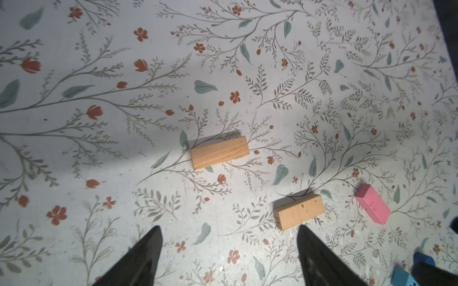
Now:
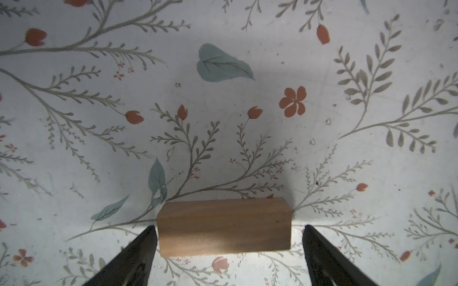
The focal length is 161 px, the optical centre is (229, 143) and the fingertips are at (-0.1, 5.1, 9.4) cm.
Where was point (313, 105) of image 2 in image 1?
[242, 97]
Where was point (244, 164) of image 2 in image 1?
[222, 125]
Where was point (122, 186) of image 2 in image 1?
[167, 146]
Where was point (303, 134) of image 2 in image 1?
[242, 109]
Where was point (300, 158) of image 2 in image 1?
[244, 119]
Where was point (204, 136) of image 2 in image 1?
[202, 116]
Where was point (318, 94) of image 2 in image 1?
[243, 93]
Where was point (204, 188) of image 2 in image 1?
[206, 139]
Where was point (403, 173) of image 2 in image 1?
[284, 118]
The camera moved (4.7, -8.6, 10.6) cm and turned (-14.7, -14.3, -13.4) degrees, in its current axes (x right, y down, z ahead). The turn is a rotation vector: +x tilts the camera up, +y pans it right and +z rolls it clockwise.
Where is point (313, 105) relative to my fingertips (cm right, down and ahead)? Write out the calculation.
Match in image 1: (242, 97)
Lens distortion: small, but non-square pixels can throw off triangulation
Estimated depth: about 9.5 cm
Right of the camera: about 4.9 cm
Down from the camera: about -2.0 cm
Offset = (right, down, depth) - fingertips = (4.9, -2.0, 9.5) - (-0.1, 5.1, 9.4) = (5.0, -7.1, 0.1) cm
Is that point where the fingertips would close? no
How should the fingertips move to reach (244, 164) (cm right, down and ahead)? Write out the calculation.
Match in image 1: (222, 125)
Lens distortion: small
With the camera's turn undone = (222, 125) rotated by (14.7, 14.3, 13.4) degrees = (273, 84)
Parallax in y = 84 - 164 = -80 px
Pixels from centre = 84 - 143 = -59 px
Depth = (focal length * move down - pixels from centre * move ahead) / parallax = (161 * (-8.6) - (-59) * 10.6) / (-80) = (-1384.6 - (-625.4)) / (-80) = -759.2 / (-80) = 9.5 cm
Right of the camera = (x - centre x) * depth / focal length = (244 - 229) * 9.5 / 161 = 0.9 cm
Down from the camera = (y - centre y) * depth / focal length = (164 - 143) * 9.5 / 161 = 1.2 cm
Offset = (right, down, depth) - fingertips = (0.9, 1.2, 9.5) - (-0.1, 5.1, 9.4) = (1.0, -3.9, 0.1) cm
Is that point where the fingertips would close? no
